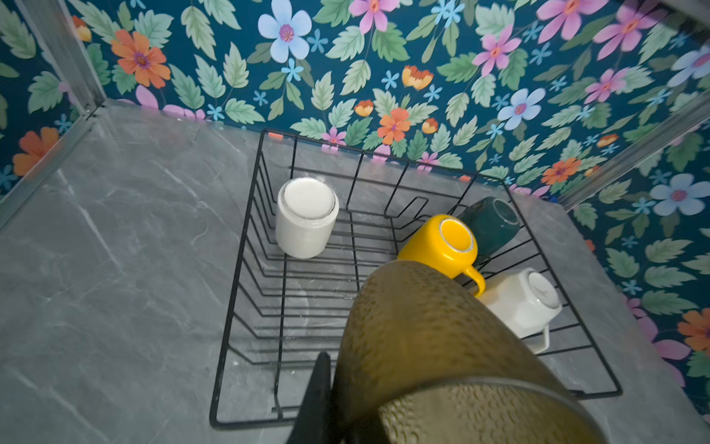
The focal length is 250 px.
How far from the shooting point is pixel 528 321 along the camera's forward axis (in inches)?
11.94

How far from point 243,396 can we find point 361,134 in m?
0.50

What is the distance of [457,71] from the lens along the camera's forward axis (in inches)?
18.92

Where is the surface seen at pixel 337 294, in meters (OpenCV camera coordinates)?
(-0.010, 0.100, 0.373)

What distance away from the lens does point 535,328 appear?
30.7cm

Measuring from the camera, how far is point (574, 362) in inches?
17.08

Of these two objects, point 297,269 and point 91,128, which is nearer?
point 297,269

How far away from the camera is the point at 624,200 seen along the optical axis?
63.9 cm

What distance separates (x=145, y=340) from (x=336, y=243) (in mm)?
272

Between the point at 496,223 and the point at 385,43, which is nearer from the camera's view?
the point at 496,223

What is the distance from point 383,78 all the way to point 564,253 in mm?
583

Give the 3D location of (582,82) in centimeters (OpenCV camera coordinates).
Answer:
(49.0, -27.0, 50.5)

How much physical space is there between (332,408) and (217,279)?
32.0cm

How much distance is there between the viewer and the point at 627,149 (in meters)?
0.63

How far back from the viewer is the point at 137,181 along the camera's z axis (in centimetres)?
38.8

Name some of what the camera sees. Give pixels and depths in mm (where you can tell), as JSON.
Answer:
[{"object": "glass", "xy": [422, 337]}, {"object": "cream mug", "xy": [307, 217], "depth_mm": 316}]

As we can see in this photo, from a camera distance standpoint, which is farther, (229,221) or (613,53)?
(613,53)

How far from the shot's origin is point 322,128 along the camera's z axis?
55.4 cm
